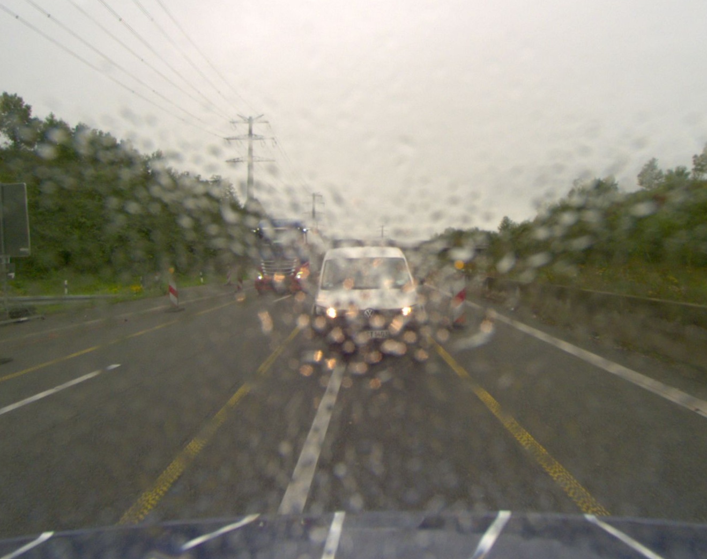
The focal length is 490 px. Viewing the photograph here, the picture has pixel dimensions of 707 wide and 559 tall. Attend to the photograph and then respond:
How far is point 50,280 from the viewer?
31.4 metres

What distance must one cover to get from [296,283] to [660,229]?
49.9 m

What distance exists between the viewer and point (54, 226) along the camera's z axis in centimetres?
3390

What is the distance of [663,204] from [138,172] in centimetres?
6989

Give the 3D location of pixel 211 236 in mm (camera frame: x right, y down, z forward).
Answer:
(-16128, -4852, 54478)

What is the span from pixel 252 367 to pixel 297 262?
50.5 ft

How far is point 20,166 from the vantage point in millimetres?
39508

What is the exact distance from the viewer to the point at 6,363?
8.55m

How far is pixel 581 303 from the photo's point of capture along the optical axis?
1034 cm

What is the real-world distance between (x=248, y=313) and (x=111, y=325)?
4.17m

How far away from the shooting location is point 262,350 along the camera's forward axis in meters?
9.32

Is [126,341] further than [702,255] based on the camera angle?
No

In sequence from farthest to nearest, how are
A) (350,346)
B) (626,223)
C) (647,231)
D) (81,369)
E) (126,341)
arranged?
(626,223)
(647,231)
(126,341)
(81,369)
(350,346)

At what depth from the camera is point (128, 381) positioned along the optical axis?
7071mm

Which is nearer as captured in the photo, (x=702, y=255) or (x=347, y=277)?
(x=347, y=277)

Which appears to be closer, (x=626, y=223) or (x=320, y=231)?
(x=320, y=231)

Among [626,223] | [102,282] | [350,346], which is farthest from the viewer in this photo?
[626,223]

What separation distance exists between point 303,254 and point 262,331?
11505mm

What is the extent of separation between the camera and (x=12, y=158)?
40.8m

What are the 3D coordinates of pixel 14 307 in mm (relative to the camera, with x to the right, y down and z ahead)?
(-10854, 898, 15296)

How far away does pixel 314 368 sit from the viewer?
766 centimetres

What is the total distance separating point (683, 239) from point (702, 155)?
2905 cm

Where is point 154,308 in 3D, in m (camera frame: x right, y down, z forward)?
(-7.72, 1.11, 18.62)
